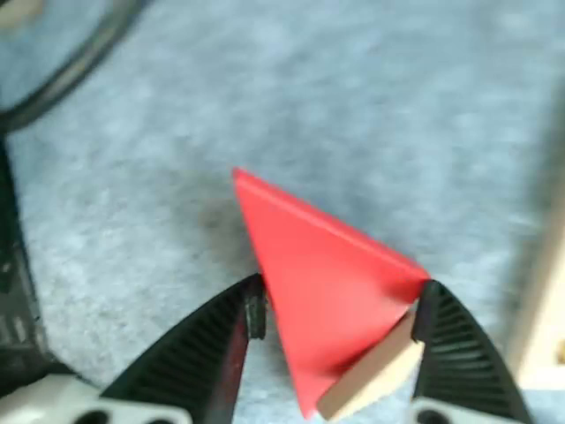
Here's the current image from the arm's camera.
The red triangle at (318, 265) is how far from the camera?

0.105m

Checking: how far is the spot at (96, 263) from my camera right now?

0.125m

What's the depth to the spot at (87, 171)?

0.113m

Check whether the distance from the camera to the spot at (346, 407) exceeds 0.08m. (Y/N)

Y

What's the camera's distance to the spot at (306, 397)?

0.129m

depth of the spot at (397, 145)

0.109m

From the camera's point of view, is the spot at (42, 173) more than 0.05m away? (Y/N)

Y

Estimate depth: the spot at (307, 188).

0.115m

